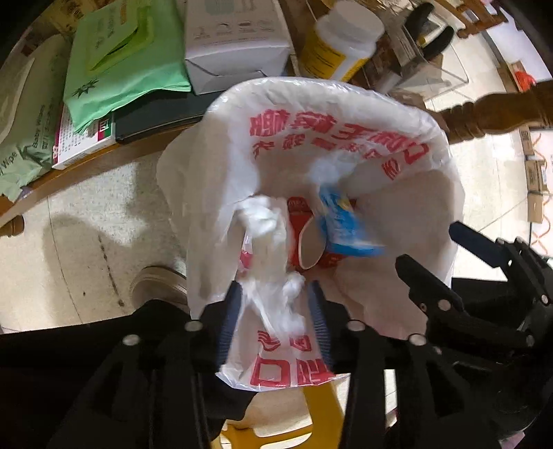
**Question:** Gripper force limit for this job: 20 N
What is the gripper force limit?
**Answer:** 20 N

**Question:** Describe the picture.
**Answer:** A black gripper is held over an open white plastic bag with red printing and some items inside, beside a wooden surface holding packs, a box and a bottle, above a tiled floor.

**Question:** Please tell me the depth of the point at (308, 238) as seen from the camera.
**Answer:** 25.9 centimetres

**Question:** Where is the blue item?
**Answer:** The blue item is inside the white plastic bag.

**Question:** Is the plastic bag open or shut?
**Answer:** Open

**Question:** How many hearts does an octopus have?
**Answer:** Three hearts

**Question:** Work out how far the spot at pixel (315, 130) is from the camera's viewpoint.
**Answer:** 17.0 centimetres

**Question:** Who's farther from the camera here, the white plastic bag at (311, 145) or the point at (346, 221)?
**Answer:** the point at (346, 221)

